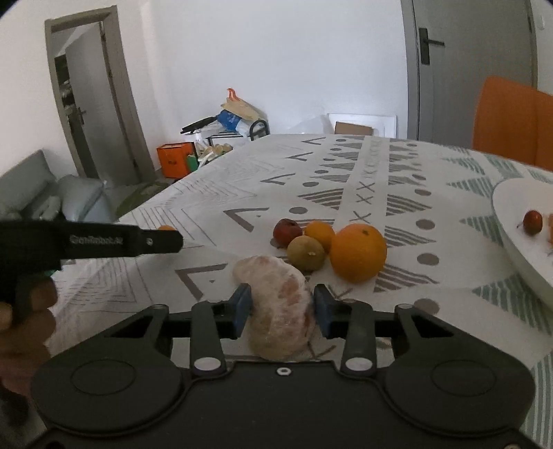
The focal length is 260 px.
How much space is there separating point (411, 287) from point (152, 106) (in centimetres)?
280.7

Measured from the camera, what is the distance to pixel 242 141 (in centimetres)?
176.7

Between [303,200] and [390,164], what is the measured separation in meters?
0.15

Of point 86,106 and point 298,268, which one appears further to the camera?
point 86,106

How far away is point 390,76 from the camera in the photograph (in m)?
1.27

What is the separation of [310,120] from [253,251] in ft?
4.99

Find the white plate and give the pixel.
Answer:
[515,238]

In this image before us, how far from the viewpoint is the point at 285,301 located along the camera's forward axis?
12.3cm

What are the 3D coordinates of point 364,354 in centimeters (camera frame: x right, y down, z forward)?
(2.1, 3.3, 6.0)

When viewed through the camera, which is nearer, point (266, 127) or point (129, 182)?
point (266, 127)

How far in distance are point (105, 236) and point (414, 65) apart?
5.452 ft

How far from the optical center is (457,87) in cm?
109.8

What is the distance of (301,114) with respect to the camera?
5.546 ft

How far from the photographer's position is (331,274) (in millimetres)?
188

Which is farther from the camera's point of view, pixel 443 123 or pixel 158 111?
pixel 158 111

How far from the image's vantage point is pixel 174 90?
200.5 centimetres

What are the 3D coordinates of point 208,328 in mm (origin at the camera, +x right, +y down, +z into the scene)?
(-24, 31, 74)

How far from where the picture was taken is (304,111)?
167.0 centimetres
